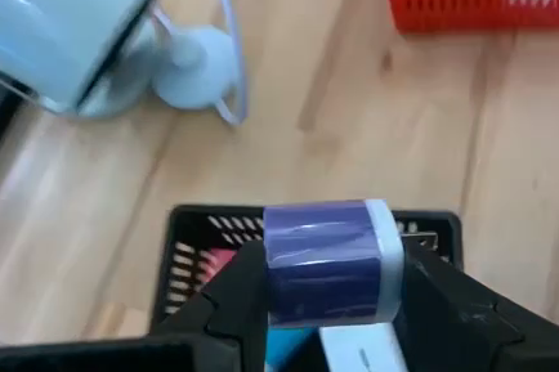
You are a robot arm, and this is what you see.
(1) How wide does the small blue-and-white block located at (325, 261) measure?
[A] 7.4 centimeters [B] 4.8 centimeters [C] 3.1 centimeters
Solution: C
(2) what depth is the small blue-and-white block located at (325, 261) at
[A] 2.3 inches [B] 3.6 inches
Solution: B
